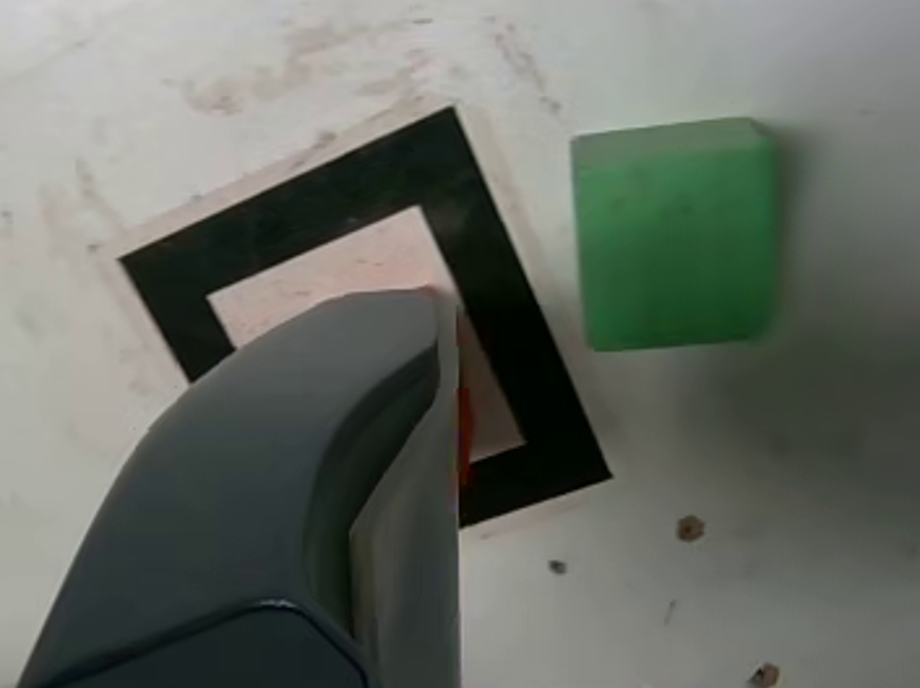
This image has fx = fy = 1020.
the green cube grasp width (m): 0.041
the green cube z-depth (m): 0.215
